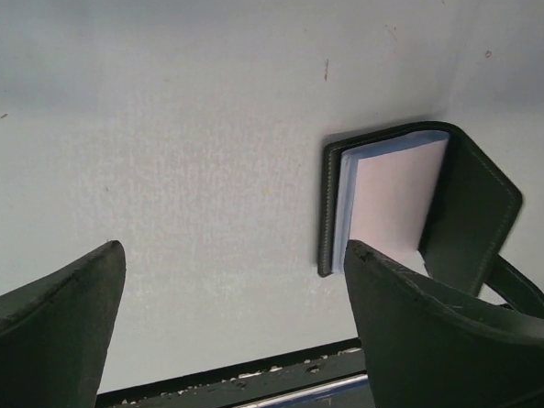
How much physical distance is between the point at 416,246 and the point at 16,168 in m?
0.27

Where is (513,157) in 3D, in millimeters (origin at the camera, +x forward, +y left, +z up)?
(301, -175, 34)

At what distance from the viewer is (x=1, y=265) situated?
19.5cm

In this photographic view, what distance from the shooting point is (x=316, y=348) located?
35.2cm

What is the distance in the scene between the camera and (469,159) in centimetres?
24.2

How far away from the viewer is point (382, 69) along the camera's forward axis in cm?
21.7

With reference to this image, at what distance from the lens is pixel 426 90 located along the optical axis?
0.775ft

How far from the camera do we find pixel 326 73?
0.673 ft

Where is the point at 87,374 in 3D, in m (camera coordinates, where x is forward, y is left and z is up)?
(0.107, 0.052, -0.048)

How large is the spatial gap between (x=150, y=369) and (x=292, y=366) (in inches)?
4.99

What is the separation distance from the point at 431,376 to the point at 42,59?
0.565 feet

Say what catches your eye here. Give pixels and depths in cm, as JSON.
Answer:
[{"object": "cards", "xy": [388, 200], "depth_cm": 26.3}]

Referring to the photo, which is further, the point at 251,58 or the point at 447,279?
the point at 447,279

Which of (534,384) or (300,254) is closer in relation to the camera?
(534,384)

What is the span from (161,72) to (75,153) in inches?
2.20

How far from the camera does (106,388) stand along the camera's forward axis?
11.03 inches

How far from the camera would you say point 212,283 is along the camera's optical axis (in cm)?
26.0

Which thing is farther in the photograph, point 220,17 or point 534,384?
point 220,17
